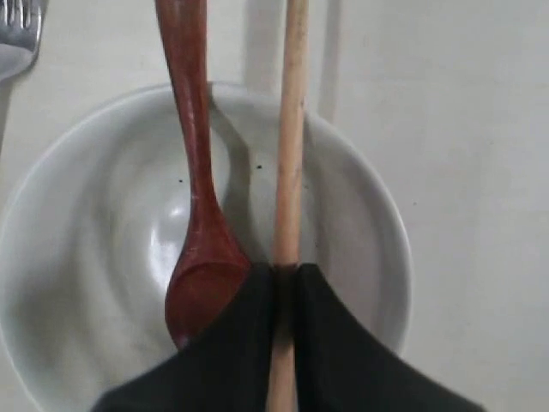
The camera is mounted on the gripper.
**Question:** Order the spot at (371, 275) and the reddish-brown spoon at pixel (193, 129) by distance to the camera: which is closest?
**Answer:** The reddish-brown spoon at pixel (193, 129)

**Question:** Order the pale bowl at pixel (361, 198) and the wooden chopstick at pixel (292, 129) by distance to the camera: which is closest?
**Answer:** The wooden chopstick

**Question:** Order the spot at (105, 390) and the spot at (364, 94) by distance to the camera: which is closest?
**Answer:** The spot at (105, 390)

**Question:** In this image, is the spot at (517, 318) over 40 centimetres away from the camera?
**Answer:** No

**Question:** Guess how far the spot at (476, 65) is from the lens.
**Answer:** Approx. 18.0 centimetres

